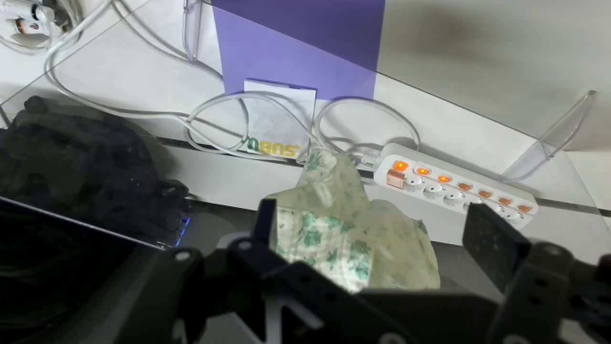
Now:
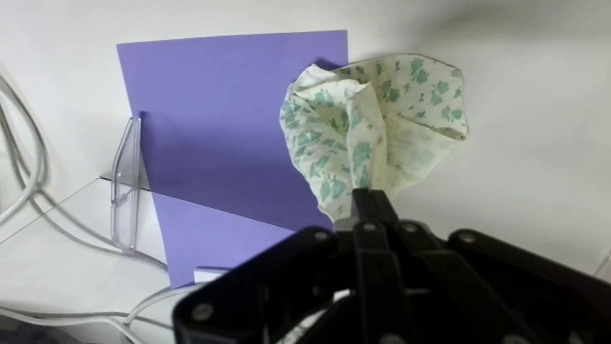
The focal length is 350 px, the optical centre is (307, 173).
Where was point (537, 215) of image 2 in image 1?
[536, 54]
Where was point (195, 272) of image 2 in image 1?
[245, 82]
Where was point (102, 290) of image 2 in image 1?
[170, 92]
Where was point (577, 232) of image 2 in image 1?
[565, 74]
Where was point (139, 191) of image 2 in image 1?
[202, 4]
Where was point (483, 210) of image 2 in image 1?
[491, 46]
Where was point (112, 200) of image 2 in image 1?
[184, 7]
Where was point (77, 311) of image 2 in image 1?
[150, 108]
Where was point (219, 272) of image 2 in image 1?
[265, 84]
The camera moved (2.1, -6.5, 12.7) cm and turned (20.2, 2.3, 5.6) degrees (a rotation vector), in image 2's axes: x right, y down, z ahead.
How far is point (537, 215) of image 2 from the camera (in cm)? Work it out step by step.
In image 1: (536, 54)
Lens distortion: small
Corrected for the turn = (536, 54) rotated by (-20.2, -2.3, -5.6) degrees = (497, 164)
Parallax in y = 164 − 215 = -51 px
Pixels from centre = 164 − 173 = -9 px
Depth = (focal length × move down − pixels from centre × move ahead) / parallax = (350 × (-6.5) − (-9) × 12.7) / (-51) = (-2275 − (-114.3)) / (-51) = -2160.7 / (-51) = 42.4 cm
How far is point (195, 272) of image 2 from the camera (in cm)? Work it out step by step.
In image 1: (245, 82)
Lens distortion: small
Corrected for the turn = (245, 82) rotated by (-20.2, -2.3, -5.6) degrees = (230, 214)
Parallax in y = 214 − 272 = -58 px
Pixels from centre = 214 − 173 = 41 px
Depth = (focal length × move down − pixels from centre × move ahead) / parallax = (350 × (-6.5) − 41 × 12.7) / (-58) = (-2275 − 520.7) / (-58) = -2795.7 / (-58) = 48.2 cm
